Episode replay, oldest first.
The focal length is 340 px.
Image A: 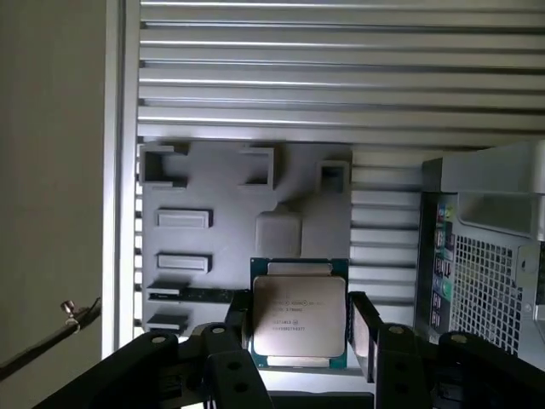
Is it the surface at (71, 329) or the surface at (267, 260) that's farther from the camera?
surface at (71, 329)
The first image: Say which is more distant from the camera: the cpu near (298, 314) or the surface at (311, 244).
surface at (311, 244)
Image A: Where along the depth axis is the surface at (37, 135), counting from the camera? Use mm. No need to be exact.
1218
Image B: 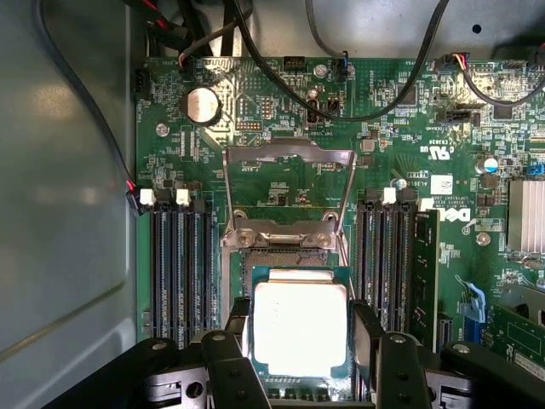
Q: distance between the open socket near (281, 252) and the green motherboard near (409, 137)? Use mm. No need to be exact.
103
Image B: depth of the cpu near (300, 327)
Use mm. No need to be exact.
140
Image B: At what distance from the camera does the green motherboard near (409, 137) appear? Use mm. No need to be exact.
201
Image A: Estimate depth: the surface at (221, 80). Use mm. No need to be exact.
340
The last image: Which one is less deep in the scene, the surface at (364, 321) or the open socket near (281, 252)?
surface at (364, 321)
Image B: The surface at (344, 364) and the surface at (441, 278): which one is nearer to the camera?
surface at (344, 364)
